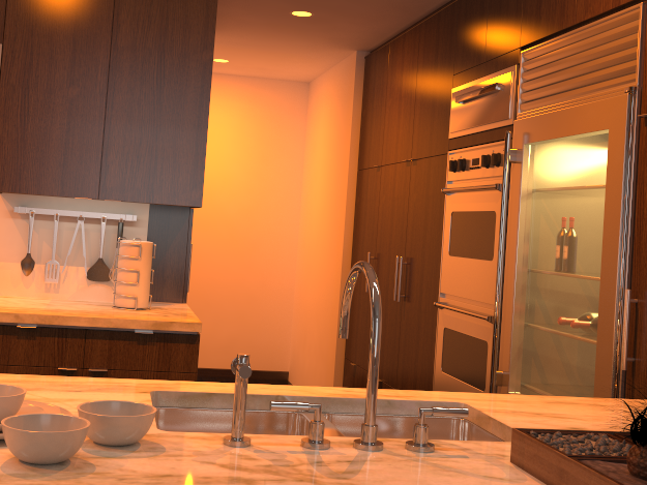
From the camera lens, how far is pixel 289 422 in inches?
86.5

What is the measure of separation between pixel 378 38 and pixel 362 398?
411cm

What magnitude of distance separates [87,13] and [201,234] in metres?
4.05

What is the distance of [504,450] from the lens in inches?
70.9

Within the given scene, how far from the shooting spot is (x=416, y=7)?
5088 mm

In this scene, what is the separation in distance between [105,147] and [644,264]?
220cm

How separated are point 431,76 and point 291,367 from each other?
11.8 ft

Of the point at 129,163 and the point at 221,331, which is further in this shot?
the point at 221,331

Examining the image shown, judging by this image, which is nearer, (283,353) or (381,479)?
(381,479)

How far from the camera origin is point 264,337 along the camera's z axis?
7.94m

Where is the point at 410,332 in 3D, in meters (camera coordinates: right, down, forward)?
(0.47, 0.49, 5.08)

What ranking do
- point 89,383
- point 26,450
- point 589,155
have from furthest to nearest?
point 589,155
point 89,383
point 26,450

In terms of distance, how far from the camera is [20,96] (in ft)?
12.4

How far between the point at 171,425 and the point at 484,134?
2.53 m

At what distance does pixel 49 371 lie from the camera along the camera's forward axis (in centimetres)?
352

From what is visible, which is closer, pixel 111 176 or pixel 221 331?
pixel 111 176

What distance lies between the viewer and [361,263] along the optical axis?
1826mm

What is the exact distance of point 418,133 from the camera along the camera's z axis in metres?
5.15

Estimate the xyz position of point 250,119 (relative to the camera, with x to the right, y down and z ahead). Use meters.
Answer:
(-0.63, -1.06, 7.86)

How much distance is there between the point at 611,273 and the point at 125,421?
198 cm

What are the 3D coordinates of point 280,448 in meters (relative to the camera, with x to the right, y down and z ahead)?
(-0.08, 0.37, 1.67)

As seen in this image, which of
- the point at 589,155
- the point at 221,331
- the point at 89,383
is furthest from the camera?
the point at 221,331

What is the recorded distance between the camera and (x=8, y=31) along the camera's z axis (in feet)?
12.4
